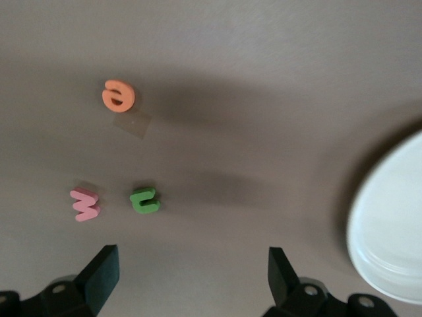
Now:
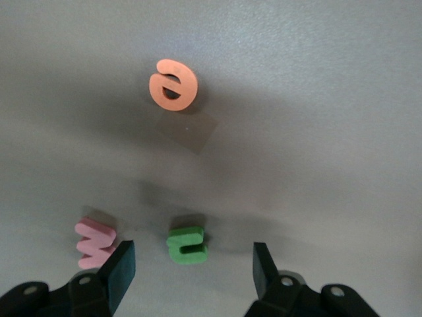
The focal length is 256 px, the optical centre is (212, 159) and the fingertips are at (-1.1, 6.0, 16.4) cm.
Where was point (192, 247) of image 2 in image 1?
[147, 201]
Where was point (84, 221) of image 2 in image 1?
[75, 189]
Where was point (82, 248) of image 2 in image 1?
[77, 207]
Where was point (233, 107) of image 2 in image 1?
[160, 106]
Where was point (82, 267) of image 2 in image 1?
[78, 220]
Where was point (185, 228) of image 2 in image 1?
[142, 188]
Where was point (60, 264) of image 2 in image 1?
[62, 219]
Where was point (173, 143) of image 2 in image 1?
[125, 133]
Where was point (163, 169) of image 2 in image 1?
[122, 150]
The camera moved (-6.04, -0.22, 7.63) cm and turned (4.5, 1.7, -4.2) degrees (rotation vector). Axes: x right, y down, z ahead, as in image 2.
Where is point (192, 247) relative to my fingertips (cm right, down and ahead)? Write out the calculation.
In image 1: (147, 201)
Lens distortion: small
Corrected for the turn = (147, 201) rotated by (-4.5, -1.7, 4.2) degrees = (134, 217)
Disparity in x = 134 - 192 = -58 px
Pixels from centre = 134 - 212 = -78 px
Depth = (focal length × move right - pixels from centre × move ahead) / disparity = (256 × (-6.04) - (-78) × 7.63) / (-58) = (-1546.24 - (-595.14)) / (-58) = -951.1 / (-58) = 16.4 cm
Right of the camera = (x - centre x) × depth / focal length = (192 - 212) × 16.4 / 256 = -1.3 cm
Down from the camera = (y - centre y) × depth / focal length = (247 - 159) × 16.4 / 256 = 5.6 cm
Offset = (right, down, depth) - fingertips = (-1.3, 5.6, 16.4) - (-1.1, 6.0, 16.4) = (-0.2, -0.4, 0.0) cm
If I closed now, would that point be between the fingertips? yes
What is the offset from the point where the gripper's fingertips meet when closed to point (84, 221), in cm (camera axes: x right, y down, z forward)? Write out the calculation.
In image 1: (75, 189)
Lens distortion: small
Corrected for the turn = (75, 189) rotated by (-4.5, -1.7, 4.2) degrees = (61, 200)
Disparity in x = 61 - 84 = -23 px
Pixels from centre = 61 - 212 = -151 px
Depth = (focal length × move right - pixels from centre × move ahead) / disparity = (256 × (-6.04) - (-151) × 7.63) / (-23) = (-1546.24 - (-1152.13)) / (-23) = -394.11 / (-23) = 17.1 cm
Right of the camera = (x - centre x) × depth / focal length = (84 - 212) × 17.1 / 256 = -8.6 cm
Down from the camera = (y - centre y) × depth / focal length = (221 - 159) × 17.1 / 256 = 4.1 cm
Offset = (right, down, depth) - fingertips = (-8.6, 4.1, 17.1) - (-1.1, 6.0, 16.4) = (-7.5, -1.9, 0.7) cm
If I closed now, would that point be between the fingertips? no
